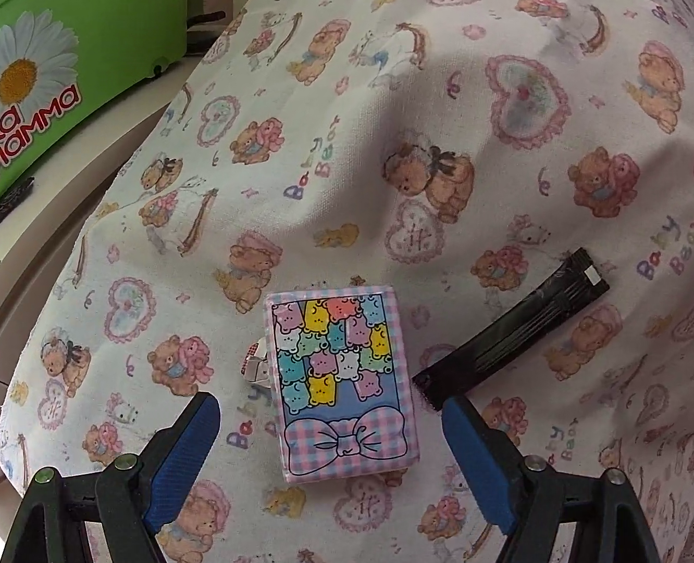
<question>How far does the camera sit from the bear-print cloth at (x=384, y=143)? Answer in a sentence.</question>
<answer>From where the picture was taken, the bear-print cloth at (x=384, y=143) is about 11.3 centimeters away.</answer>
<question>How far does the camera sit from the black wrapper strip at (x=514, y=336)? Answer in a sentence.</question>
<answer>From where the picture was taken, the black wrapper strip at (x=514, y=336) is about 12.3 centimeters away.</answer>
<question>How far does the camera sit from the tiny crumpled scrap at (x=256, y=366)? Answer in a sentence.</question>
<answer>From where the picture was taken, the tiny crumpled scrap at (x=256, y=366) is about 13.8 centimeters away.</answer>
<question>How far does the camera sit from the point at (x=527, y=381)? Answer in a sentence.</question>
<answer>From where the picture was taken, the point at (x=527, y=381) is about 14.2 centimeters away.</answer>
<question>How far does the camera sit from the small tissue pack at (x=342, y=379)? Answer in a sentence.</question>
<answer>From where the picture was taken, the small tissue pack at (x=342, y=379) is about 11.1 centimeters away.</answer>
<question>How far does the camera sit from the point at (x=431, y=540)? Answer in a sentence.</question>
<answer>From where the picture was taken, the point at (x=431, y=540) is about 11.0 centimeters away.</answer>
